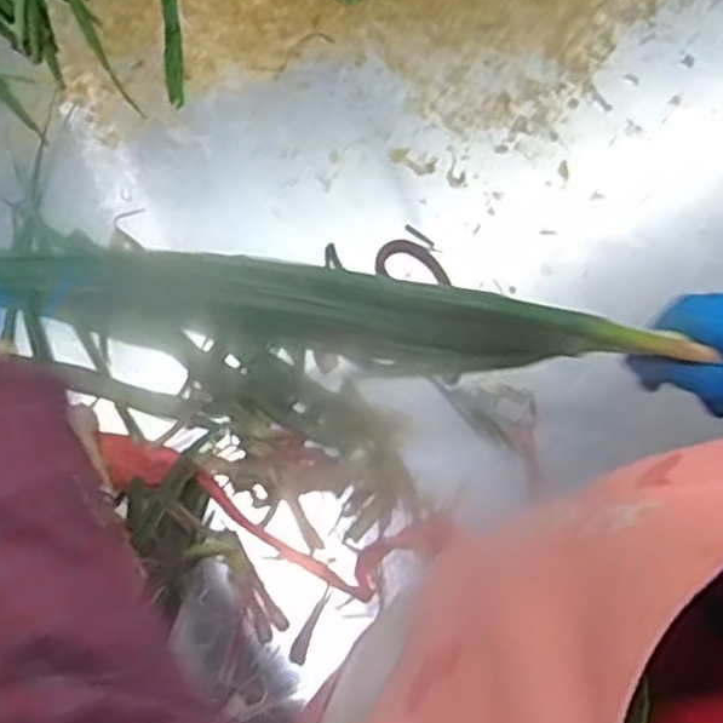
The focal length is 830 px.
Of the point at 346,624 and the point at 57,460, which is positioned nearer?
the point at 57,460

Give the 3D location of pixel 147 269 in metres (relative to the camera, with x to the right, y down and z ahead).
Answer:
(-0.098, -0.042, 0.375)

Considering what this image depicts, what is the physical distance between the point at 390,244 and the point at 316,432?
6.57 inches

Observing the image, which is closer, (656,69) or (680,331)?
(680,331)

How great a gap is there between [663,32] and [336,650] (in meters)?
0.586

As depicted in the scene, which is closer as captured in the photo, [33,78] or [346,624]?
[346,624]

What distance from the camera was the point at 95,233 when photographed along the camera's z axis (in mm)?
669

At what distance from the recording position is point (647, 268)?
2.233 ft

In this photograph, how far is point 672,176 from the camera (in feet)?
2.303

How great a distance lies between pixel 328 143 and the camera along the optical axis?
701 mm

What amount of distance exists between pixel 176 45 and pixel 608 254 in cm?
41.6

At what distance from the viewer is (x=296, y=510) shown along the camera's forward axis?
2.017ft

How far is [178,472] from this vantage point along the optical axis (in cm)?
61.3

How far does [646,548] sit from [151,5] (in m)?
0.681

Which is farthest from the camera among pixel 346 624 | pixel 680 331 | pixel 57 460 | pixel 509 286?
pixel 509 286

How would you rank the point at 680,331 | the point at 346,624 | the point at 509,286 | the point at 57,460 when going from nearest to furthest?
the point at 57,460
the point at 680,331
the point at 346,624
the point at 509,286

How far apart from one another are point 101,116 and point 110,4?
11.7cm

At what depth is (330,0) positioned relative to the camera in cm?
75.0

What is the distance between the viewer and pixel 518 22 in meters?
0.736

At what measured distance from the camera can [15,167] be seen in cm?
68.5

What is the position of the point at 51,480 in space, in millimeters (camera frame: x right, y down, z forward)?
(-125, 48, 333)

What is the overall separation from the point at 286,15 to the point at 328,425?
15.02 inches

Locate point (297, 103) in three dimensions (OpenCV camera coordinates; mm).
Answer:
(-56, -224, 715)
